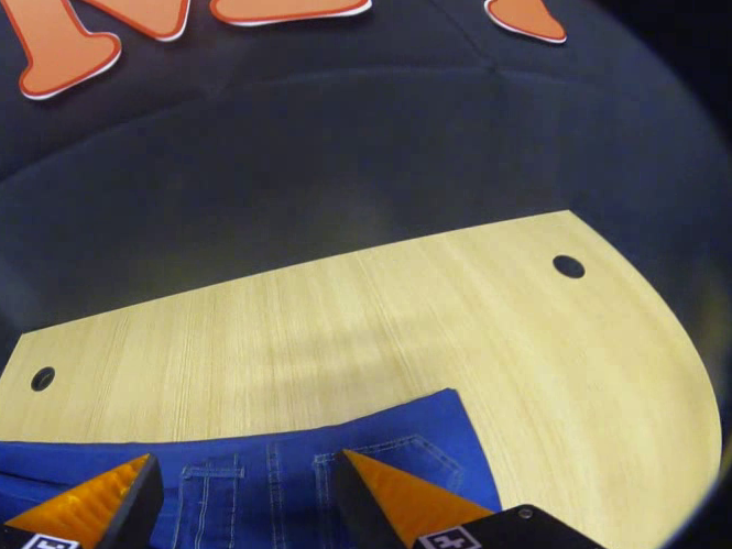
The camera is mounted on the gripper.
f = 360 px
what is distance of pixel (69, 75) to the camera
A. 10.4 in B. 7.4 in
B.
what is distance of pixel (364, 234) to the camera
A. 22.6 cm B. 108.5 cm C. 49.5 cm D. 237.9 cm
C.
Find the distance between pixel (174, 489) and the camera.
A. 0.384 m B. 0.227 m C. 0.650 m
B.
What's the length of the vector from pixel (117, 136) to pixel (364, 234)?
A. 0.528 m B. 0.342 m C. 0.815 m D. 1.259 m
B.
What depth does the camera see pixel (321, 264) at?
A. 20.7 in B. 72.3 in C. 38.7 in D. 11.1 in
A.
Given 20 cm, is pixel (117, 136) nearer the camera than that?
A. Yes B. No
B.
